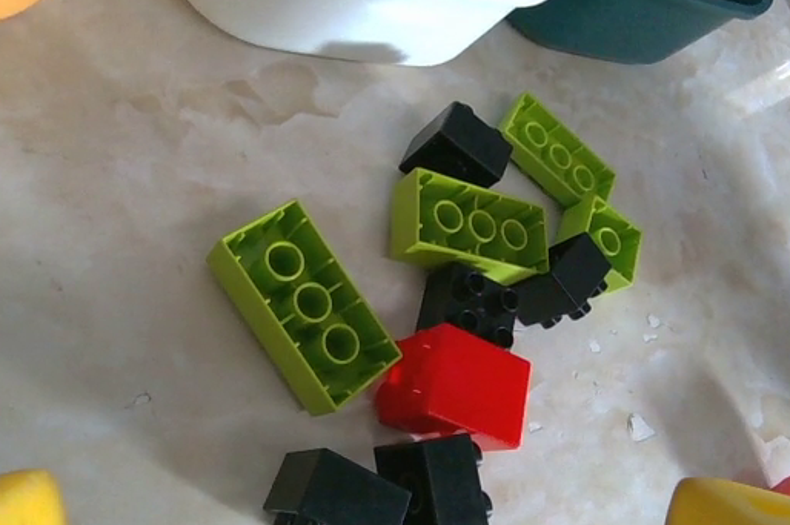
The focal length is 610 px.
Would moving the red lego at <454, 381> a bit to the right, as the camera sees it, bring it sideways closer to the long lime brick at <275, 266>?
No

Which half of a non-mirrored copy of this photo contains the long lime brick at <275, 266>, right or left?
Left

